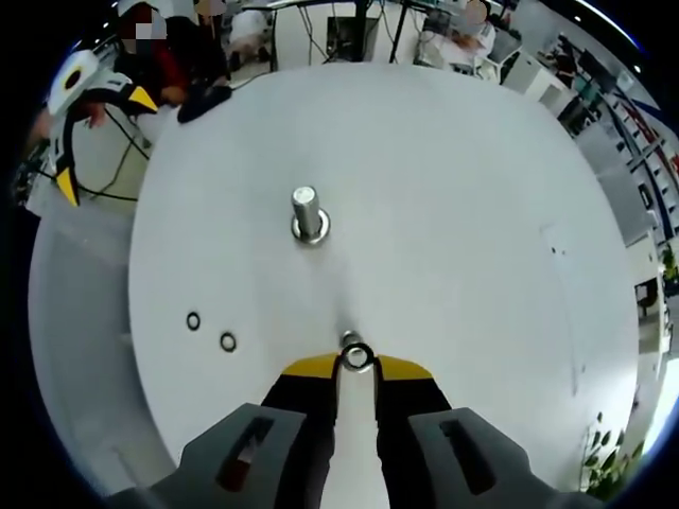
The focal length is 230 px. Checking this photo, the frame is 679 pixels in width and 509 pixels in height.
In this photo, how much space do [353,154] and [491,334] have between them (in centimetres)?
25.8

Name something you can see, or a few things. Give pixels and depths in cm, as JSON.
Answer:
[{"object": "small washer", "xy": [357, 356], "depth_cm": 12.2}, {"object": "large upright bolt", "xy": [309, 212], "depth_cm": 15.9}]

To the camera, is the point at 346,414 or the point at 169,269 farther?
the point at 169,269

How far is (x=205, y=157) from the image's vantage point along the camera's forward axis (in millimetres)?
240

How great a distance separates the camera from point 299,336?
186 mm

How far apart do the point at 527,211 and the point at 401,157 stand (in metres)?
0.208

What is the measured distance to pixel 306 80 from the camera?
0.304m

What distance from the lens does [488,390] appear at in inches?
6.94

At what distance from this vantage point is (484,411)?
0.168 metres

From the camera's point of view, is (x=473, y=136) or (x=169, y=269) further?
(x=473, y=136)

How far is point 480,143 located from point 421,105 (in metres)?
0.115

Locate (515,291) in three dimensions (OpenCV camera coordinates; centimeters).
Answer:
(19.9, 3.7, 21.1)

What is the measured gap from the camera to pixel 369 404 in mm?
171

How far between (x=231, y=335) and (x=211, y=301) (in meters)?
0.039

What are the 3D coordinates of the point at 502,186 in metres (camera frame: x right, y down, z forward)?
(0.225, -0.107, 0.258)

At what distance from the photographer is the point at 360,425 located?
16.4cm

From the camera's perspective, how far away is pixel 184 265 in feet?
0.644

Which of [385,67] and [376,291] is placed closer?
[376,291]
